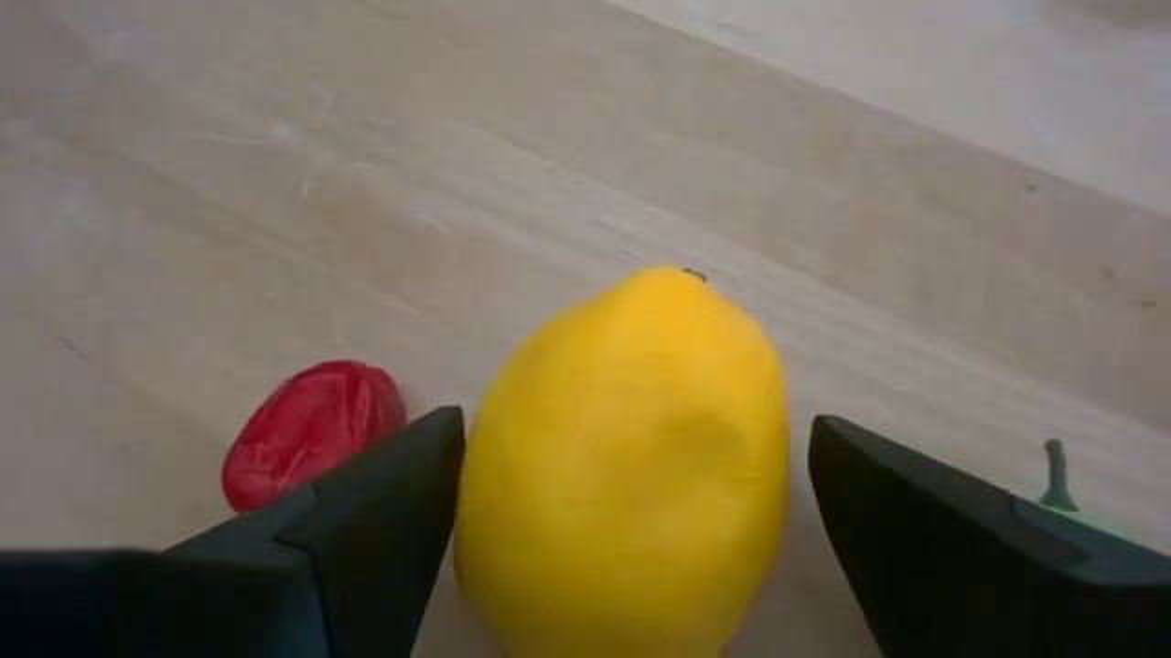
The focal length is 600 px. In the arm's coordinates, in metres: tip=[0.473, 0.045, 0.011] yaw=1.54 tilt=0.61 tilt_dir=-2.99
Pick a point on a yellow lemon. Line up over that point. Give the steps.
Yellow lemon: pixel (623, 456)
Spot straight below the gripper: (646, 432)
Offset right in the image ≈ -0.002 m
Offset up in the image ≈ -0.005 m
Image right, in the arm's axes = (cos(yaw), sin(yaw)) = (cos(1.54), sin(1.54)) = (0.031, 1.000)
Image up, in the arm's axes = (-sin(yaw), cos(yaw)) = (-1.000, 0.031)
Move = offset right × image right + offset up × image up = -0.002 × (0.031, 1.000) + (-0.005) × (-1.000, 0.031) = (0.005, -0.002) m
Target = tip + move = (0.473, 0.045) + (0.005, -0.002) = (0.478, 0.043) m
Length of the move = √(0.005² + (-0.002)²) = 0.005 m
Lined up to begin with (within 0.02 m)? 0.005 < 0.02, so yes
